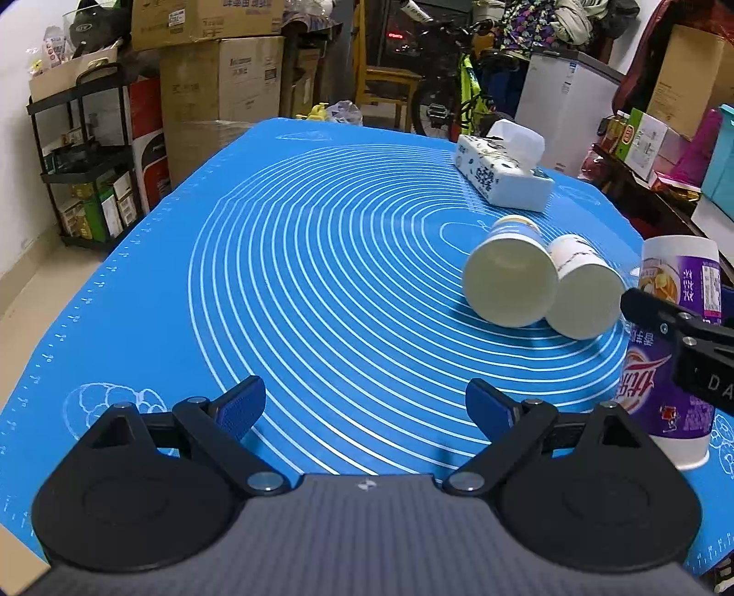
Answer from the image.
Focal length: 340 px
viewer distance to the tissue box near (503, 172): 0.356 m.
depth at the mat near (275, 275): 0.246 m.
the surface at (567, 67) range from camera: 1.040 m.
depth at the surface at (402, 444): 0.166 m.
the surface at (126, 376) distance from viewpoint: 0.164 m.
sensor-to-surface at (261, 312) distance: 0.218 m.
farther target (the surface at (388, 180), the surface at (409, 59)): The surface at (409, 59).
